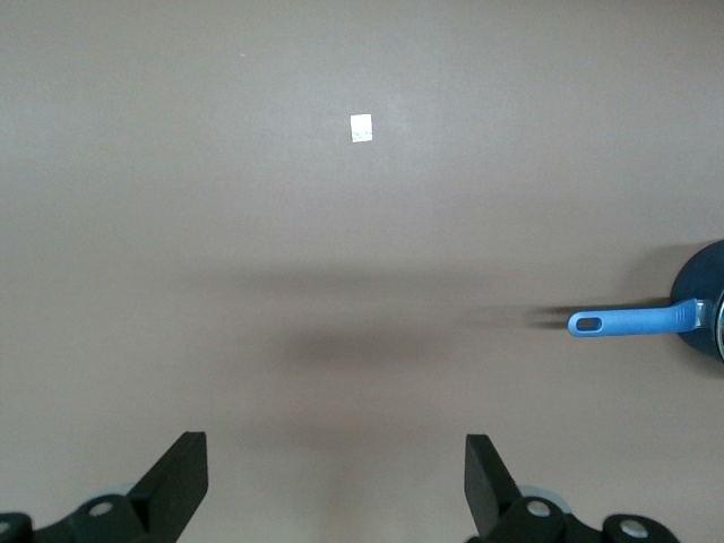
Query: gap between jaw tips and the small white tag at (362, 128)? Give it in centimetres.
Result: 43.0
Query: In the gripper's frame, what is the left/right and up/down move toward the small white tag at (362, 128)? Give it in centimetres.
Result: 0.6 to the right, 20.6 up
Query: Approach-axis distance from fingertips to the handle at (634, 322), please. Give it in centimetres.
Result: 32.2
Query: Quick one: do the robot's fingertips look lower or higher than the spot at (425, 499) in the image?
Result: higher
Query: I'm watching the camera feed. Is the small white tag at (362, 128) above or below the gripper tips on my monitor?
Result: above
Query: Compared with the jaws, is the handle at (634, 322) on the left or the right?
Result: right
